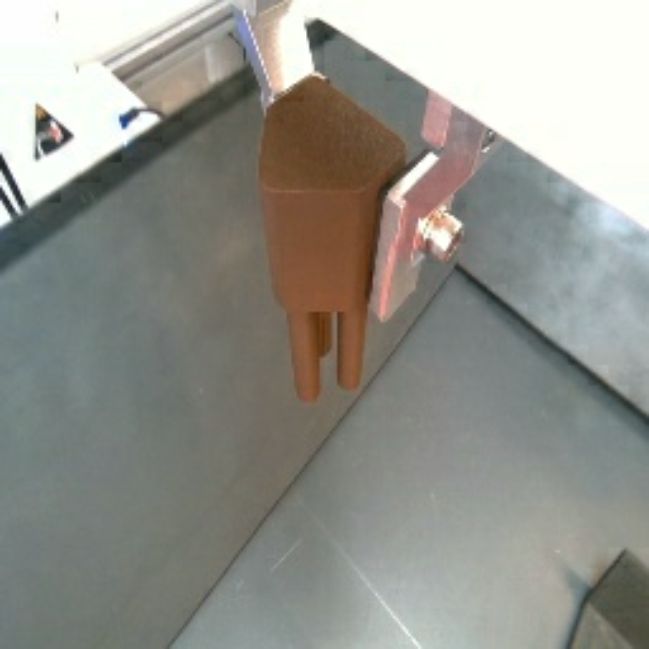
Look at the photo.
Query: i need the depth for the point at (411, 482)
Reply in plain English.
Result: 33.1 centimeters from the camera.
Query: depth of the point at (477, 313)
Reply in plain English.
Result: Somewhere near 41.0 centimeters.
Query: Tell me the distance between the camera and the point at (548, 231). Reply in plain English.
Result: The camera is 38.3 centimeters from the point at (548, 231).
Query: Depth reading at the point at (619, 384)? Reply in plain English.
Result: About 36.1 centimeters from the camera.
